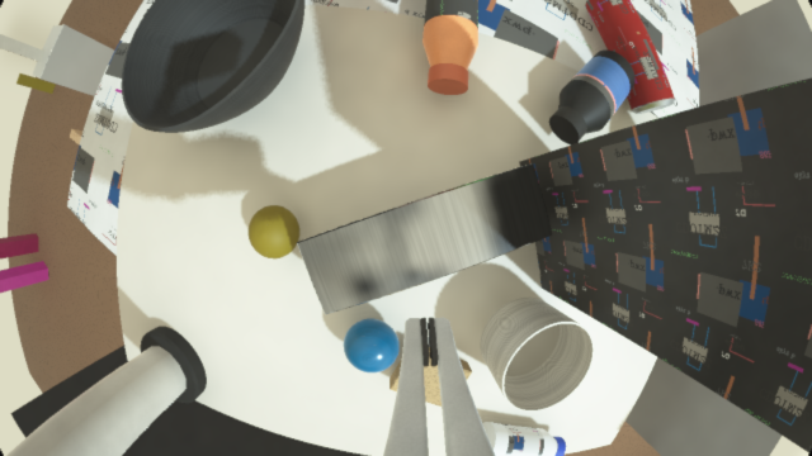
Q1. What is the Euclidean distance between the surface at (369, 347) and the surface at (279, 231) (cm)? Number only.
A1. 10.1

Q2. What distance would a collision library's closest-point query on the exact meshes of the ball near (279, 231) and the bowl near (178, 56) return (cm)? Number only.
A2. 6.9

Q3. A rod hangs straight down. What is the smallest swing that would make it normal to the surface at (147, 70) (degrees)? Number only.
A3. 72

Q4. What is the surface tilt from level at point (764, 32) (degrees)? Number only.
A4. 90

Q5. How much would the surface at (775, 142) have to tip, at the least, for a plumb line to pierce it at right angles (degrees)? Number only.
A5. 90

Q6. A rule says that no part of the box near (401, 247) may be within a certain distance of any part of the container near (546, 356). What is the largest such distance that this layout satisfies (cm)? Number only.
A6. 5.9

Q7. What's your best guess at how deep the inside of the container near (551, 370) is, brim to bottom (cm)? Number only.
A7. 5.3

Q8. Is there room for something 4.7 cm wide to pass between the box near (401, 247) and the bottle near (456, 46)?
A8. yes

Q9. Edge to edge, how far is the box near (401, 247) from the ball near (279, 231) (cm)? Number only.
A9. 1.2

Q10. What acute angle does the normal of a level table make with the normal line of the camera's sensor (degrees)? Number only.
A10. 5

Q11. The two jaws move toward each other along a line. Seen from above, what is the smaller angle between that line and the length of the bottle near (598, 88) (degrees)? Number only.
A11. 45

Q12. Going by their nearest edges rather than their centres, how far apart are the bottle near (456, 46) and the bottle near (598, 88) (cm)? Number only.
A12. 7.1

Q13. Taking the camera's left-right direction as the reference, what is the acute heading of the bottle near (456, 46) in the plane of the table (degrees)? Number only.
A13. 85

